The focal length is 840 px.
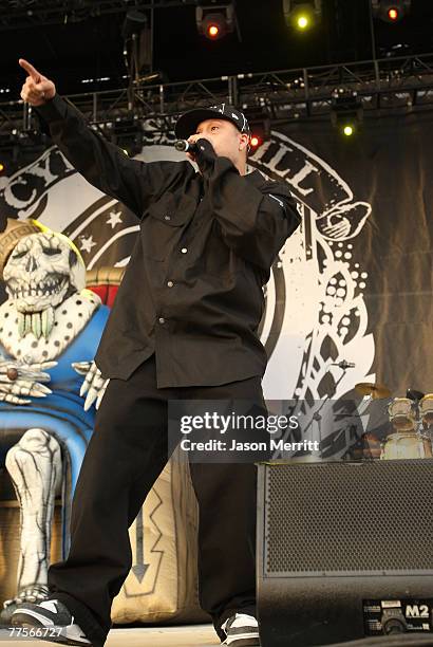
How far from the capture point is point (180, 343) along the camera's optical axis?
204 centimetres

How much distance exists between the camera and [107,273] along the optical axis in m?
6.20

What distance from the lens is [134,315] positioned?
2.14 metres

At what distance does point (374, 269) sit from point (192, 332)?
168 inches

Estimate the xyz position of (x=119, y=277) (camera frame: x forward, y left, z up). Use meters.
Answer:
(6.00, 0.69, 0.33)

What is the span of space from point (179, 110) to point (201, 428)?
5.05m

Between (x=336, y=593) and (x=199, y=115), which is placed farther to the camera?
(x=199, y=115)

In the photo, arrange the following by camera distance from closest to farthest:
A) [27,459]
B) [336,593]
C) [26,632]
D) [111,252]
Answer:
[336,593]
[26,632]
[27,459]
[111,252]

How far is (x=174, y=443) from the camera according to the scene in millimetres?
2053

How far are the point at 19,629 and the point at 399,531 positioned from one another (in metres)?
0.85

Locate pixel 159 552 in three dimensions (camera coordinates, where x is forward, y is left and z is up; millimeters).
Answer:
(3467, 234, -947)

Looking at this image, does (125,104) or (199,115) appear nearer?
(199,115)

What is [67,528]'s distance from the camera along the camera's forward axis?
354 centimetres

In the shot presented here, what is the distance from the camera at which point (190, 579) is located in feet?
11.4

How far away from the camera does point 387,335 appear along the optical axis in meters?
5.96

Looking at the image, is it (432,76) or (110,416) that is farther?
(432,76)

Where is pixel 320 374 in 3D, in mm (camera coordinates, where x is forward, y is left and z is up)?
(5910, -734, -362)

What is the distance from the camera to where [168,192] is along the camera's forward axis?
2.30m

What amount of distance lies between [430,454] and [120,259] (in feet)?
13.9

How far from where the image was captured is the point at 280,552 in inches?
57.2

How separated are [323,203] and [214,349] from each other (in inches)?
177

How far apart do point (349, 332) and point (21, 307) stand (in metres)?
2.90

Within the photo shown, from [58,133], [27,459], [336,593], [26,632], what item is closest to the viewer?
[336,593]
